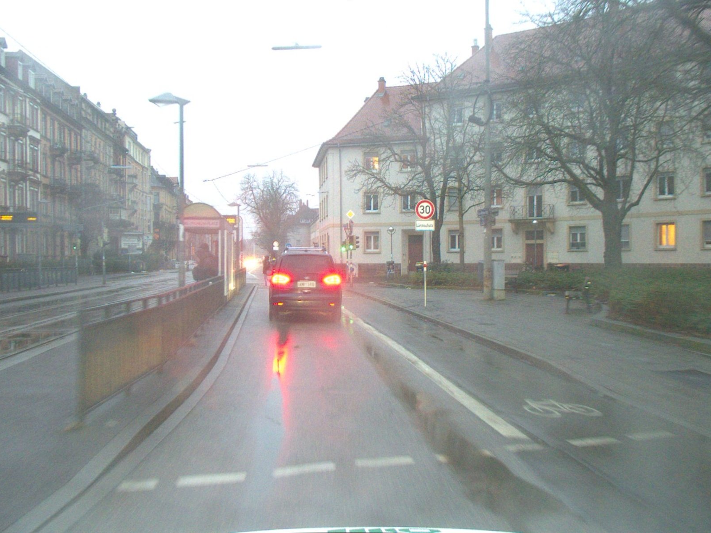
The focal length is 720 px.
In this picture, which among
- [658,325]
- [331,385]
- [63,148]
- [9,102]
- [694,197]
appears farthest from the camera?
[63,148]

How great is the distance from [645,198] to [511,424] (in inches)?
1690

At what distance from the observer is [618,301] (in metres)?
15.1

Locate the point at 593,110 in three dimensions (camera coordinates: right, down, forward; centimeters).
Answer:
(638, -399, 1926)

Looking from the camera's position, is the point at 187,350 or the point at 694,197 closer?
the point at 187,350

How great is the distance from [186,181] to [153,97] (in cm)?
144

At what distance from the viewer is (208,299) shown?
1509 centimetres

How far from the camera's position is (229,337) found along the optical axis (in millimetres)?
13643

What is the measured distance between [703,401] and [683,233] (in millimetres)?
39735

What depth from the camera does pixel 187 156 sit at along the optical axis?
12.2 metres

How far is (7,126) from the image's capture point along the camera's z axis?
2297 inches

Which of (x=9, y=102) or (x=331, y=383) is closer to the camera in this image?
(x=331, y=383)

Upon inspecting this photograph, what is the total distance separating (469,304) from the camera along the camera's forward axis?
22449 mm

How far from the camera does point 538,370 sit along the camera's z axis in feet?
34.5

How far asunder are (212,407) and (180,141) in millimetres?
5812

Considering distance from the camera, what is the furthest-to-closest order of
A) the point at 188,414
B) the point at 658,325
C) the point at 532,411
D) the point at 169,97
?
the point at 658,325
the point at 169,97
the point at 532,411
the point at 188,414

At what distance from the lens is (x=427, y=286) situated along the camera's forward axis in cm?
3356

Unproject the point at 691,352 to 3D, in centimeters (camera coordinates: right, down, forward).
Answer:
(521, 128, 1120)

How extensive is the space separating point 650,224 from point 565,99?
2908 centimetres

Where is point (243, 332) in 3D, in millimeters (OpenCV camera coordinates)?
(-2326, 1305, 14891)

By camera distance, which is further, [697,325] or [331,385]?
[697,325]

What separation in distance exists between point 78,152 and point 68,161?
4.92 feet

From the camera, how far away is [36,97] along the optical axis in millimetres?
64886
